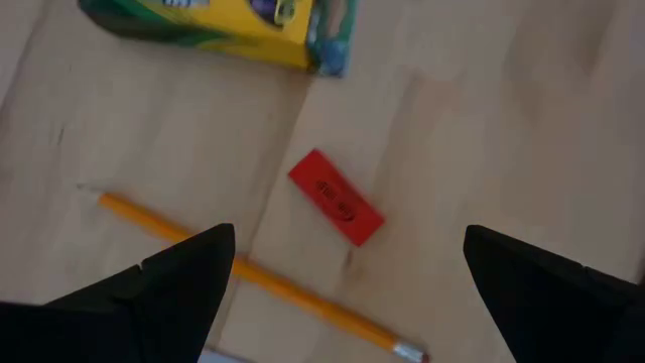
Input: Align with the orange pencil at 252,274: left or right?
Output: left
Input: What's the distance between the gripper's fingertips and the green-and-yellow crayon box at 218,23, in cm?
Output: 10.6
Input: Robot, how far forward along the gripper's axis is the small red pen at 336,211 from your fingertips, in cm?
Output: 4.7
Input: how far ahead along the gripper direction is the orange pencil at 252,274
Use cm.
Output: 3.4
